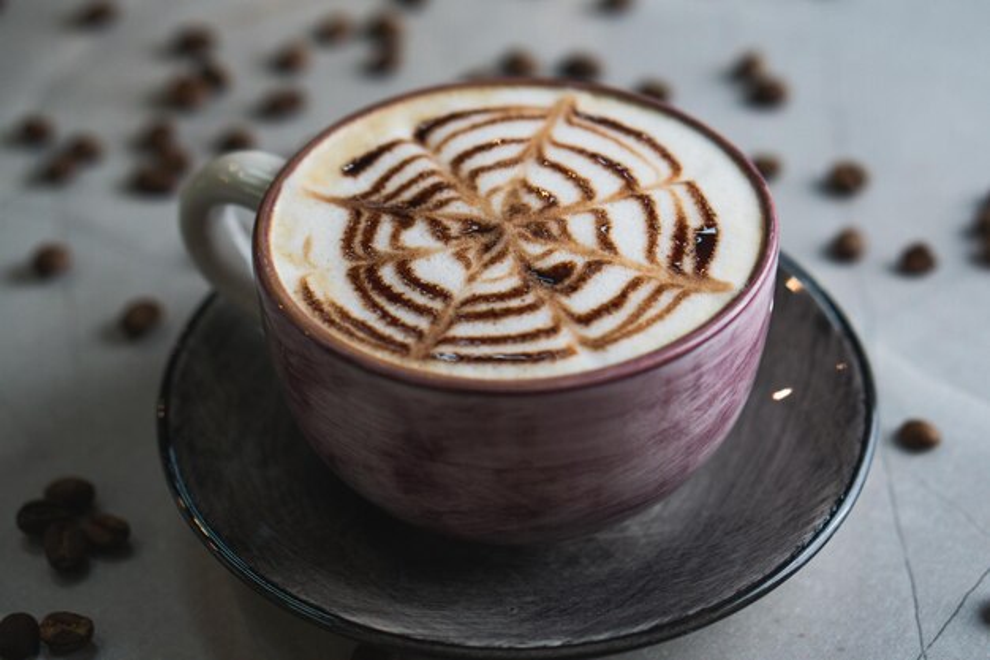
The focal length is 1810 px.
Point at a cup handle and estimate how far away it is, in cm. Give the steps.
Location: (222, 225)
Edge pixels: (220, 293), (231, 154)
Span in the image = sqrt((231 - 220)^2 + (293 - 154)^2) = 139 px
Real span: about 3.3 cm
Depth = focal length * real span / span in the image = 1810 * 3.3 / 139 = 43.0 cm
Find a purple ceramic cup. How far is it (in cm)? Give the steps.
Location: (489, 423)
Edge pixels: (190, 252), (717, 447)
Span in the image = sqrt((717 - 190)^2 + (447 - 252)^2) = 562 px
Real span: about 11.2 cm
Depth = focal length * real span / span in the image = 1810 * 11.2 / 562 = 36.1 cm
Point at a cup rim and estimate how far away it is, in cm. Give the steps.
Location: (546, 382)
Edge pixels: (256, 273), (774, 249)
Span in the image = sqrt((774 - 256)^2 + (273 - 249)^2) = 519 px
Real span: about 10.1 cm
Depth = focal length * real span / span in the image = 1810 * 10.1 / 519 = 35.2 cm
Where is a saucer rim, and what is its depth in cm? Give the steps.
Location: (536, 651)
Edge pixels: (214, 550), (859, 493)
Span in the image = sqrt((859 - 214)^2 + (550 - 493)^2) = 648 px
Real span: about 13.0 cm
Depth = focal length * real span / span in the image = 1810 * 13.0 / 648 = 36.3 cm
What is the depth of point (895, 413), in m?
0.459
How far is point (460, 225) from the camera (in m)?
0.387
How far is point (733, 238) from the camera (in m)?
0.379
